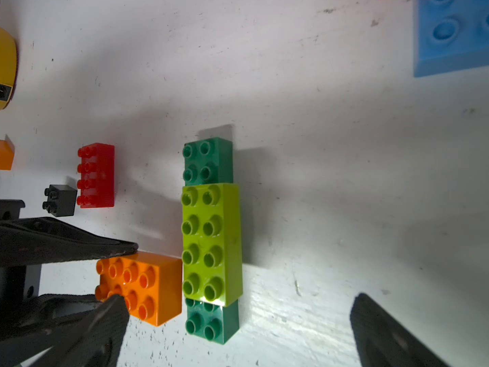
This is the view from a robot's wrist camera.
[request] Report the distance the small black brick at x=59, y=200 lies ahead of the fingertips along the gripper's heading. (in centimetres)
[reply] 17.2 cm forward.
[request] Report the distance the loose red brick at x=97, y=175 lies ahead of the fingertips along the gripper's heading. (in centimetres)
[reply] 14.8 cm forward.
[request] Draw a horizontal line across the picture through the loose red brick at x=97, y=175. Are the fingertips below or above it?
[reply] The fingertips appear below the loose red brick at x=97, y=175 in the picture.
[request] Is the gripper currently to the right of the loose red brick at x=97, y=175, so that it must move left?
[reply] yes
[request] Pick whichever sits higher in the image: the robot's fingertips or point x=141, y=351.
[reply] In the image, the robot's fingertips appear higher than point x=141, y=351.
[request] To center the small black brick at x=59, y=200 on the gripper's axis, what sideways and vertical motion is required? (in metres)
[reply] Move the gripper 0.220 m left and 0.062 m down.
